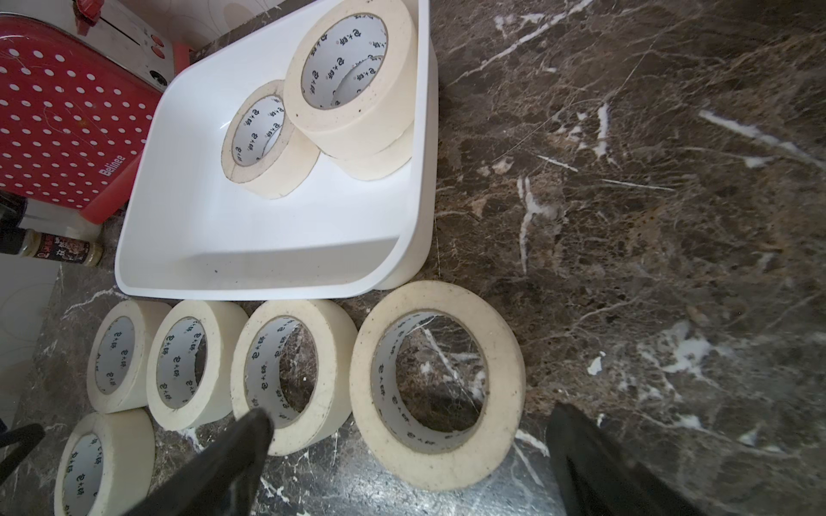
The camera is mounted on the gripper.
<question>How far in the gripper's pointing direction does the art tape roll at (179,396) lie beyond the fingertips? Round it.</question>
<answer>About 14 centimetres.</answer>
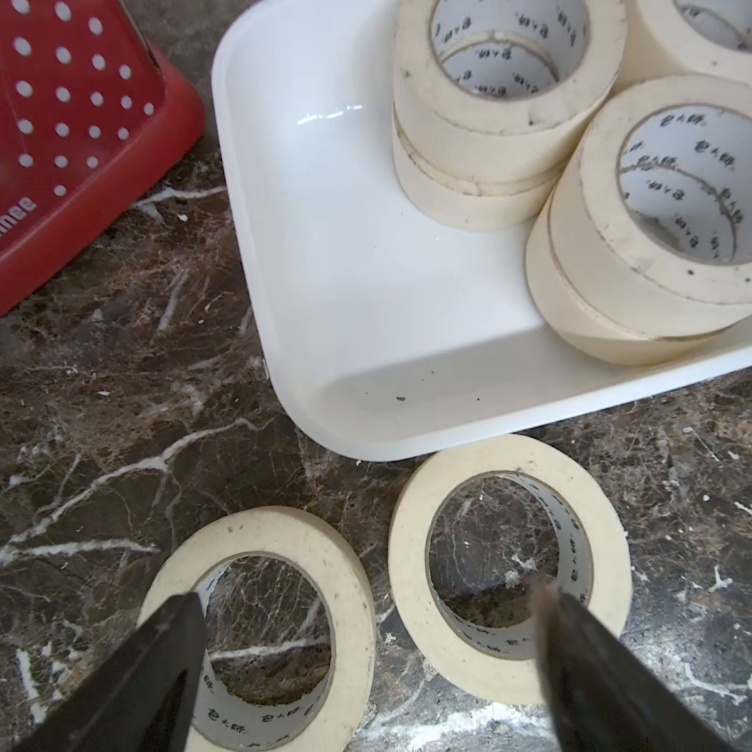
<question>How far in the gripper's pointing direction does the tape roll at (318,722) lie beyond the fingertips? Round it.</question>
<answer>About 4 centimetres.</answer>
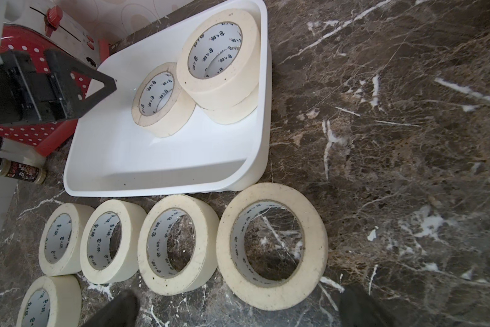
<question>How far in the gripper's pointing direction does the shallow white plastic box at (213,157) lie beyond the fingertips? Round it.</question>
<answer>About 23 centimetres.</answer>
